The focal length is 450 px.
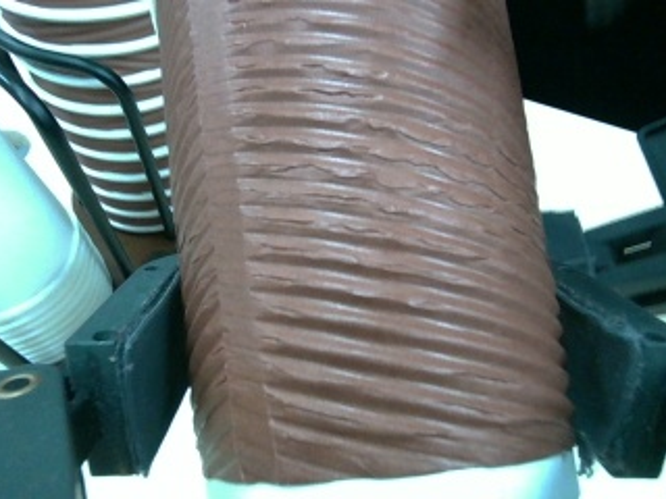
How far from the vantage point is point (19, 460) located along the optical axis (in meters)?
0.049

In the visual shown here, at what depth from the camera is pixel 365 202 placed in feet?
0.203

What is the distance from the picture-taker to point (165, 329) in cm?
7.8

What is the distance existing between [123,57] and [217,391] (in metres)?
0.167

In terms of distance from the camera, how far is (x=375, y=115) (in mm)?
64

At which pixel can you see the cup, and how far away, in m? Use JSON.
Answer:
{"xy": [354, 208], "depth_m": 0.062}

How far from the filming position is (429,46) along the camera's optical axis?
0.223ft

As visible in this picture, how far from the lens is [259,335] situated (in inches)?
2.41

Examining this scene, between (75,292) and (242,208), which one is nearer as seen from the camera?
(242,208)

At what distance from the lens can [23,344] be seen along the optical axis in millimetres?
194

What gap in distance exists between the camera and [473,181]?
0.221 feet

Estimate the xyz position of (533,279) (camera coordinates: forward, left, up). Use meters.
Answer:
(0.071, -0.031, -0.005)

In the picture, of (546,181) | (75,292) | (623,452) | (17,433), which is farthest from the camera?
(546,181)

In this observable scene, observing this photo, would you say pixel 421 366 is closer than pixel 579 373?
Yes

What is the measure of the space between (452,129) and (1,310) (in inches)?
7.47

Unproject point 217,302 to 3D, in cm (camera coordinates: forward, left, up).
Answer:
(6.5, 1.7, -0.8)

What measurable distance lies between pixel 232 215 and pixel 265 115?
1.5 cm

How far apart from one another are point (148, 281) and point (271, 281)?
34mm
